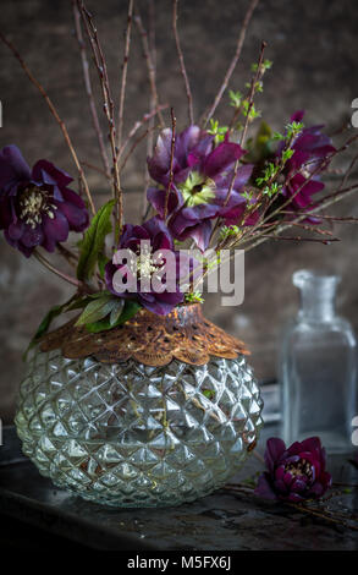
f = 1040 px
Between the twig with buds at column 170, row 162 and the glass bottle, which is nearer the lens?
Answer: twig with buds
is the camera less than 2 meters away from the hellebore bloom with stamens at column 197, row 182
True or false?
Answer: True.
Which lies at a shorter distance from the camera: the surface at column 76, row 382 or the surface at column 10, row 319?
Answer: surface at column 76, row 382
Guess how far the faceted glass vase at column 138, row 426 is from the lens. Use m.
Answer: 0.649
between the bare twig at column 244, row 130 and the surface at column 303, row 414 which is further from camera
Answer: surface at column 303, row 414
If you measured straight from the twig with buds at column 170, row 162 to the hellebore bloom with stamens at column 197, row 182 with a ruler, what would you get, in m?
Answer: 0.029
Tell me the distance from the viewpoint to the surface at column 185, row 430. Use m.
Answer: 0.654
